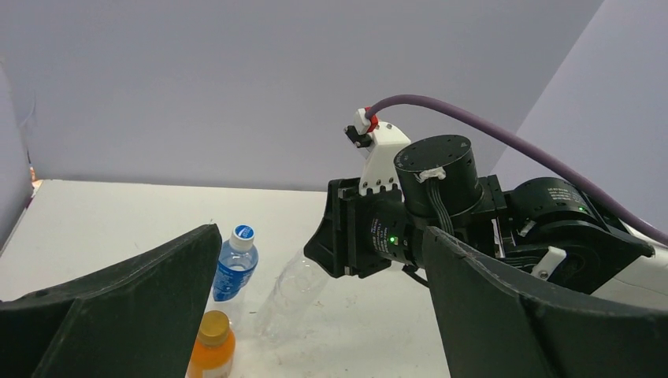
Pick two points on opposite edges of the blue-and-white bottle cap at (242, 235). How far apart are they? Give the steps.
Actual size ≈ 3.4 cm
Edges: (238, 250), (246, 225)
Apparent size = √((246 − 238)² + (250 − 225)²) = 26 px
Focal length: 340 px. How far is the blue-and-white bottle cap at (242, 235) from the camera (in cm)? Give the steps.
Distance = focal length × actual size ÷ apparent size = 340 × 3.4 ÷ 26 = 44.5 cm
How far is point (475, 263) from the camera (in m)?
0.10
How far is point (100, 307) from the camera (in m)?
0.07
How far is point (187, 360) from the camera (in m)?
0.12
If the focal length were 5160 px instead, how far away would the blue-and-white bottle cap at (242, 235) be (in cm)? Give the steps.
Distance = focal length × actual size ÷ apparent size = 5160 × 3.4 ÷ 26 = 674.8 cm
